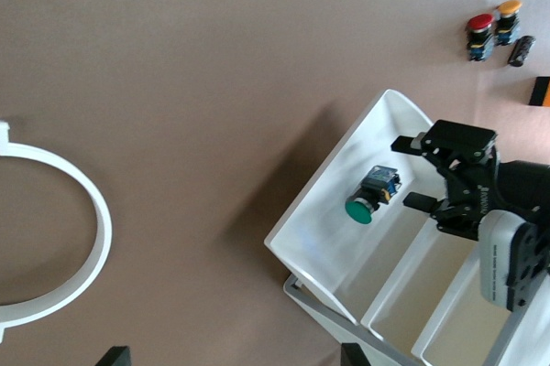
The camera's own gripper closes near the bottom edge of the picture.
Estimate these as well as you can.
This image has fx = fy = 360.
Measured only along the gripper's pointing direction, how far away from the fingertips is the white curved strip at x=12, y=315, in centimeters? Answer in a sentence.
For the fingertips to be even with the white curved strip at x=12, y=315, the arm must advance 14.8 cm.
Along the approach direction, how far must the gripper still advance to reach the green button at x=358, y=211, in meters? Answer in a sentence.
Moving straight along its axis, the tool tip reaches the level of the green button at x=358, y=211 after 0.283 m.
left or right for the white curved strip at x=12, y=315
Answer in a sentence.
Compared with the jaws, the white curved strip at x=12, y=315 is off to the left.
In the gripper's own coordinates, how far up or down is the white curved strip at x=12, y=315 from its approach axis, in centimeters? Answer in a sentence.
In the gripper's frame, the vertical correction needed to align with the white curved strip at x=12, y=315 is 3.8 cm down.
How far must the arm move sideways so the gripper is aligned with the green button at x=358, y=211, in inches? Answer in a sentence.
Seen from the wrist camera, the green button at x=358, y=211 is offset from the fingertips by 5.2 in to the right.
